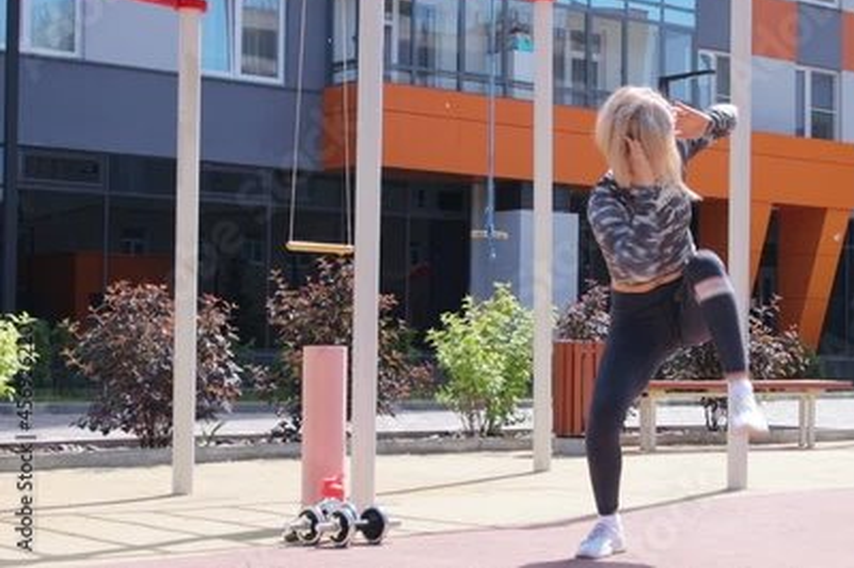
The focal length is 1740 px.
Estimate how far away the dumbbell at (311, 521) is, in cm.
796.9
